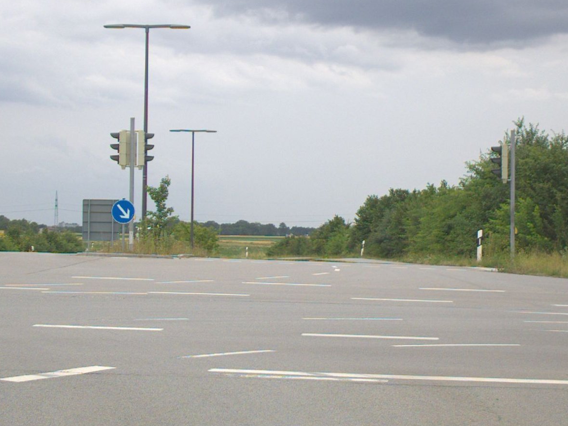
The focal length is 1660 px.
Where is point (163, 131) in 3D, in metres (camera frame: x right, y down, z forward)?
(-3.18, -2.14, 43.70)

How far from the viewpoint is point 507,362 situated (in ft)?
51.3

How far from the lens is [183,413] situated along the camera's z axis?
11.5 metres

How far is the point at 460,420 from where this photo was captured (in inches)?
462

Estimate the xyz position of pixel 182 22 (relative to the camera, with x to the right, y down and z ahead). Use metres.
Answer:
(-2.99, -5.59, 48.96)

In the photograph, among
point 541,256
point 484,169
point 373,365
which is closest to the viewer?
point 373,365

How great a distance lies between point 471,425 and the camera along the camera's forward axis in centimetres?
1147

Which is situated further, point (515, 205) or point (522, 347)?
point (515, 205)

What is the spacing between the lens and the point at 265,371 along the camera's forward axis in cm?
1423

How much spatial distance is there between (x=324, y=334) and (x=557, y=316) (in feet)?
16.3

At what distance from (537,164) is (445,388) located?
41.1 metres

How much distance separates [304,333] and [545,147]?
112 feet

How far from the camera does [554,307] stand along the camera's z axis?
2404 centimetres

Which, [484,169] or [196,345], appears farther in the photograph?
[484,169]

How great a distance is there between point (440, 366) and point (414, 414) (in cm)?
326

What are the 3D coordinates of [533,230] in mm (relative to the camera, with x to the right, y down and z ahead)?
(7262, 524, 48478)

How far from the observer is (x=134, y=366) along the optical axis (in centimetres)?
1430

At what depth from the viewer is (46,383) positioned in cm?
1306

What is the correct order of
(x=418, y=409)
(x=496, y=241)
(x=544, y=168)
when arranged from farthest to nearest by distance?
1. (x=544, y=168)
2. (x=496, y=241)
3. (x=418, y=409)

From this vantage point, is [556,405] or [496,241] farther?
[496,241]

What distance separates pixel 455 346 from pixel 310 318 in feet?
11.2

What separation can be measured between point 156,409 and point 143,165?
32508mm

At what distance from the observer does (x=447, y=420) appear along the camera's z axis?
38.3 ft
